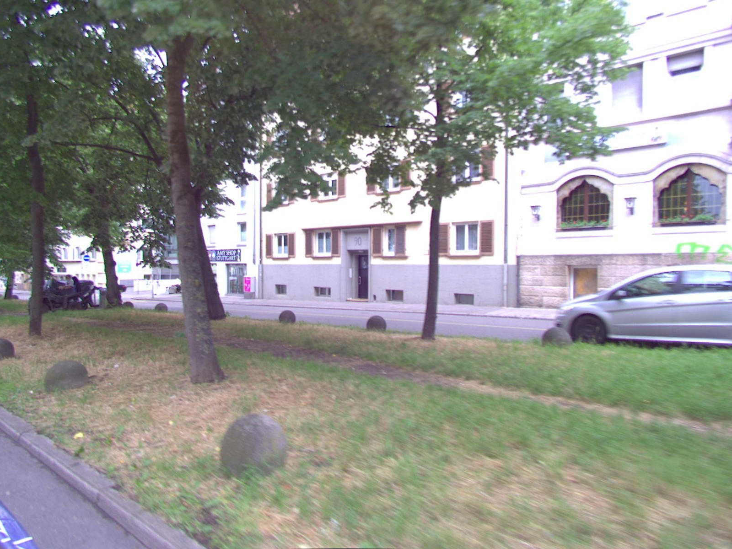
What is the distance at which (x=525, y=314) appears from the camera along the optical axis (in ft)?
52.2

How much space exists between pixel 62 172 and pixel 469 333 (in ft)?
38.1

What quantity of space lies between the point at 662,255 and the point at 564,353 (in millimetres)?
10721

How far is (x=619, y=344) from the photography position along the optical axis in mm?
8076

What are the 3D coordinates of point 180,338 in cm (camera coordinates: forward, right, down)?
(951, -393, 132)

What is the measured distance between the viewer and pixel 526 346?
8029mm

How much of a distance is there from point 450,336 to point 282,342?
3862mm

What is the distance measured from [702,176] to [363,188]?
1348cm

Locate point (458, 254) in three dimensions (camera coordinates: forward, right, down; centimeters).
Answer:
(1981, 397, -83)

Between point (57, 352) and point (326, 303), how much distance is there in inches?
631

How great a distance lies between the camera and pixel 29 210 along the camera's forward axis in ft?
38.4

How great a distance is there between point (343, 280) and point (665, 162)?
14421 millimetres

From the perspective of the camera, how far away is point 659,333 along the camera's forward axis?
347 inches

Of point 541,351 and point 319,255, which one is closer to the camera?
point 541,351

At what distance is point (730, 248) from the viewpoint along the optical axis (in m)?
14.1

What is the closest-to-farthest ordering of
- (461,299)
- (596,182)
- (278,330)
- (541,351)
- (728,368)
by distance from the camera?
1. (728,368)
2. (541,351)
3. (278,330)
4. (596,182)
5. (461,299)

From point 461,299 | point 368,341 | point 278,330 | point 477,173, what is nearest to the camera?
point 477,173

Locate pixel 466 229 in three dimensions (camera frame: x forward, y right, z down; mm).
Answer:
(19625, 4281, -1854)

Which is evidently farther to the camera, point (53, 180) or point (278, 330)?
point (53, 180)

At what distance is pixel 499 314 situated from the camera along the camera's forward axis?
52.6ft

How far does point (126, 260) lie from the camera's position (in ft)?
148

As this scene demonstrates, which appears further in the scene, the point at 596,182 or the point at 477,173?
the point at 596,182

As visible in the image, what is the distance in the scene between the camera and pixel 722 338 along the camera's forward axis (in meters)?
8.26
